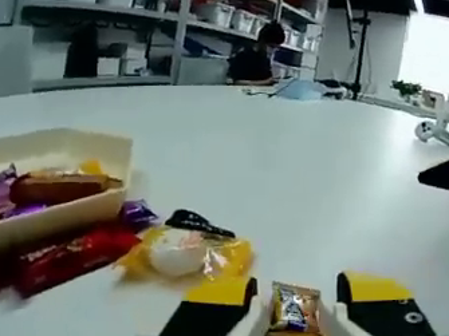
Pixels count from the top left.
the yellow-wrapped snack @ x=188, y=253 further from lens than the spot at x=154, y=179
Return a boolean.
False
Which one's nearer, the spot at x=117, y=70 or the purple wrapper @ x=137, y=213?
The purple wrapper @ x=137, y=213, I think.
How far back from the lens is the small orange-brown wrapped candy @ x=296, y=316?
It's about 113mm away.
Find the distance between the round white table @ x=303, y=163 and the camera.
362mm or so.
